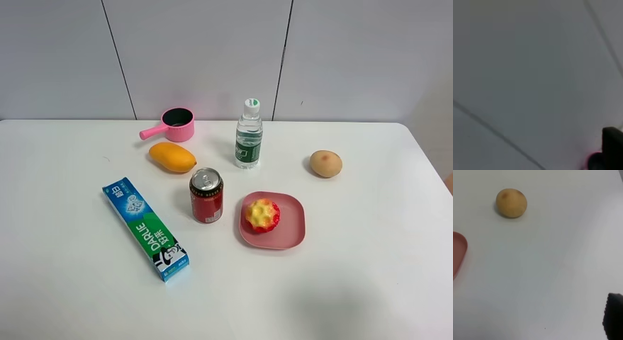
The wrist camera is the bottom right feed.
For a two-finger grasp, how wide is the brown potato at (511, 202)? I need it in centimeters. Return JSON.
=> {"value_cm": 9.2}
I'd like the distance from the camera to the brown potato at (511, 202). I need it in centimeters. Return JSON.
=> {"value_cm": 49.6}
